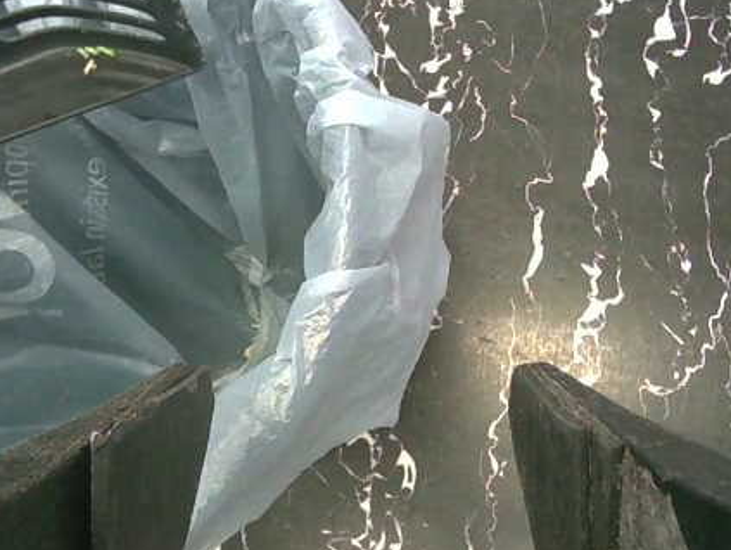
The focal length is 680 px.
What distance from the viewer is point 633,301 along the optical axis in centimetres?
42.8

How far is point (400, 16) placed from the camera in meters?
0.503

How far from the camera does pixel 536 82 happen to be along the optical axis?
472 mm

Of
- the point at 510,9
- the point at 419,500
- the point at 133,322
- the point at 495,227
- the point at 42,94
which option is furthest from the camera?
the point at 510,9

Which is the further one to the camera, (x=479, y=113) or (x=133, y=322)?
(x=479, y=113)

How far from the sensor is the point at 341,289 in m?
0.178

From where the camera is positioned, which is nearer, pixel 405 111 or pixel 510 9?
pixel 405 111

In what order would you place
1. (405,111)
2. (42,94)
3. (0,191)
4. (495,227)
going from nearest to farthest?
(405,111) < (42,94) < (0,191) < (495,227)

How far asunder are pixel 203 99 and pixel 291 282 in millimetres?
187

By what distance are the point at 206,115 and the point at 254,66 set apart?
3.8cm

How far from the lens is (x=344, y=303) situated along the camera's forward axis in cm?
17.8

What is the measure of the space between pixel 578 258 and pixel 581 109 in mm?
104

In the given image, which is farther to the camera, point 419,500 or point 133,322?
point 419,500

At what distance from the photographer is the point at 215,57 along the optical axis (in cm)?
24.8

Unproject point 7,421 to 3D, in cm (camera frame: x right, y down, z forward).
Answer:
(-15.5, 6.3, 29.3)

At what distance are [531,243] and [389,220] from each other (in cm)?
27.5

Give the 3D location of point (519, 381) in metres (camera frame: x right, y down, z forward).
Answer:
(0.029, 0.020, 0.129)

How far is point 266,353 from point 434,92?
0.217m

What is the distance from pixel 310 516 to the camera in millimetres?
436

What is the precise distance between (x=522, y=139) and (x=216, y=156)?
23.5 centimetres

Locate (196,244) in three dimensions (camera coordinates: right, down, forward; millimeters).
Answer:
(-100, -18, 403)

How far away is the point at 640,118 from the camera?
0.453 m

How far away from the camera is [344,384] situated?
187 mm
